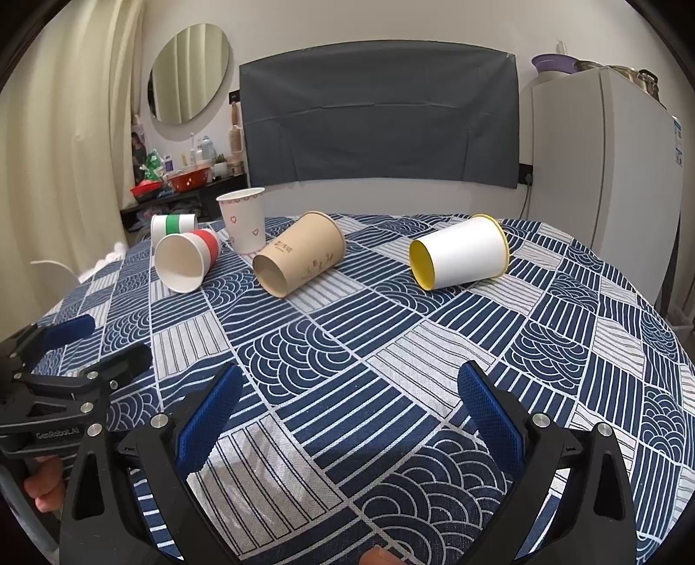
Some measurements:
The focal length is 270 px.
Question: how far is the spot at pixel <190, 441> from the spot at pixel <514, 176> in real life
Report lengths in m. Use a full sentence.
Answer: From the spot at pixel <514, 176> to the spot at pixel <190, 441> it is 1.19 meters.

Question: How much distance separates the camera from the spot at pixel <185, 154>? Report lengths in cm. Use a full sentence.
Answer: The depth of the spot at pixel <185, 154> is 102 centimeters.

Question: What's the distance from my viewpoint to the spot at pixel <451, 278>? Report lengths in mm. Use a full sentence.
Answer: The spot at pixel <451, 278> sits 242 millimeters from the camera.

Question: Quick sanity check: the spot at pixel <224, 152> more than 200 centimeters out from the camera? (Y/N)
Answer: N.

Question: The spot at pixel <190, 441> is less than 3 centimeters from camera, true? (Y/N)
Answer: N.

